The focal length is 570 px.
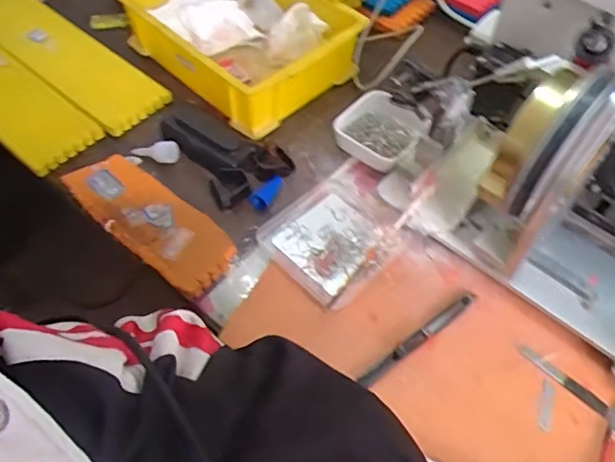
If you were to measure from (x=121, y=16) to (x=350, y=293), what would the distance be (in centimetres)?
45.2

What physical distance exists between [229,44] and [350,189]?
0.829ft

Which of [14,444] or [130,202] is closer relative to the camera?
[14,444]

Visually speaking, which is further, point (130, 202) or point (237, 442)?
point (130, 202)

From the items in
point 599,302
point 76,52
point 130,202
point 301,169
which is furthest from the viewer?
point 76,52

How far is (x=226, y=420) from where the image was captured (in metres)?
0.283

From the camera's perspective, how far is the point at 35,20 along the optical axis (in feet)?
2.226

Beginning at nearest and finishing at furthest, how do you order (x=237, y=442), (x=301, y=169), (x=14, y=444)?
(x=14, y=444) → (x=237, y=442) → (x=301, y=169)

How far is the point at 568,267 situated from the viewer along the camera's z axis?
0.507 m

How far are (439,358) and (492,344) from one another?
4.8cm

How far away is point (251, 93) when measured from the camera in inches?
22.38

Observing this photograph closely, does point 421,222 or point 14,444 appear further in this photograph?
point 421,222

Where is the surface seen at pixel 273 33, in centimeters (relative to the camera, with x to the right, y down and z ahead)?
(-4.2, -24.1, 69.8)

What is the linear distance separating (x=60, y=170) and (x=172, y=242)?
15.5cm

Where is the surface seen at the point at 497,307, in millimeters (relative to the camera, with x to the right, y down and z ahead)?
(167, 67, 499)

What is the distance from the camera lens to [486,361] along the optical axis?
47.0 cm

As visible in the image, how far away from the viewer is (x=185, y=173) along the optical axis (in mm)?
583

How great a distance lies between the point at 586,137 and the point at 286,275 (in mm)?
265

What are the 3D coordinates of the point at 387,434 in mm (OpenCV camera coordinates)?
(40, 101, 283)

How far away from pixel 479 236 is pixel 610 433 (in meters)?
0.183

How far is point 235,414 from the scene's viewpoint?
0.931 ft

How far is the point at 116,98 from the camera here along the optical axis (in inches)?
28.18

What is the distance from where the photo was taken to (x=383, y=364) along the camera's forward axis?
0.466 meters
